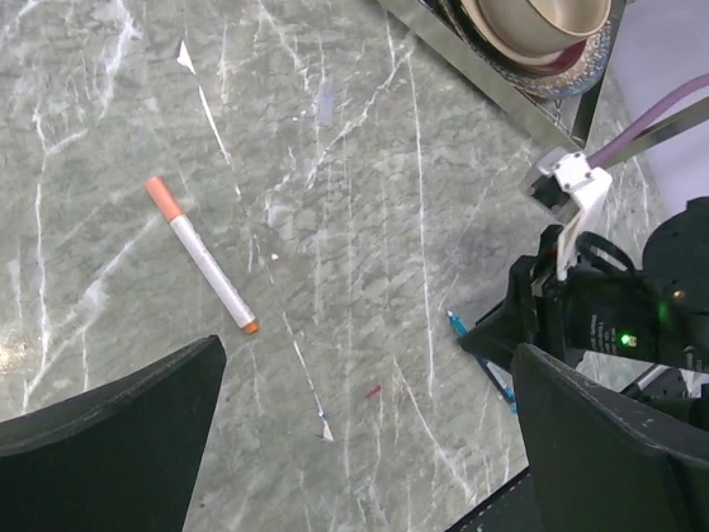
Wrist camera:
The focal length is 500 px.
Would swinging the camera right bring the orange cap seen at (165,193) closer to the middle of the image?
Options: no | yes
no
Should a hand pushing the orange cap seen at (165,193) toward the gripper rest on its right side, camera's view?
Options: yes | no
no
